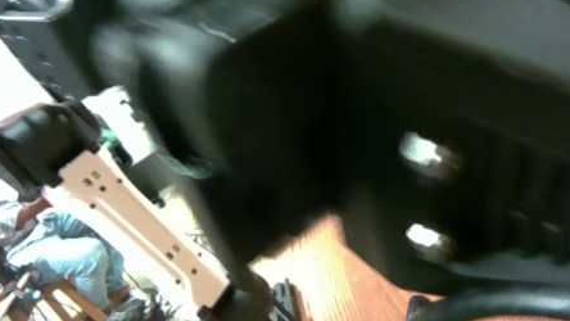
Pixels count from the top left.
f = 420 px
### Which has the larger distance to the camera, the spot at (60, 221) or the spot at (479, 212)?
the spot at (60, 221)

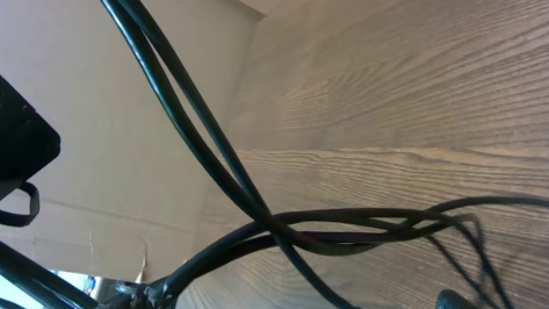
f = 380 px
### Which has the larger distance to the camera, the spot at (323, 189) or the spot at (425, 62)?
the spot at (323, 189)

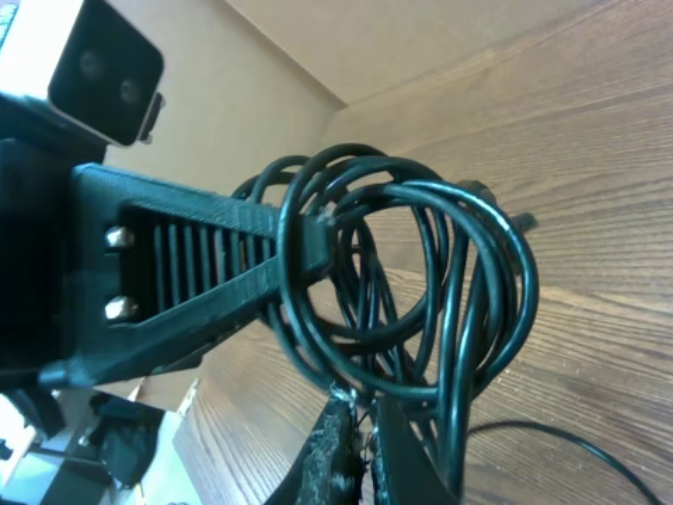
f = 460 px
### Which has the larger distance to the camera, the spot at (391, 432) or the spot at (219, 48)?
the spot at (219, 48)

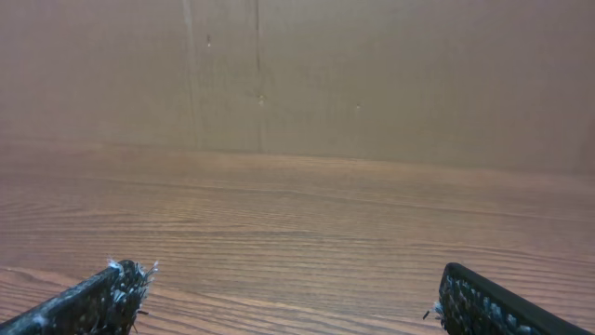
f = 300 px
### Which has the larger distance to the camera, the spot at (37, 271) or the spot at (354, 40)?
the spot at (354, 40)

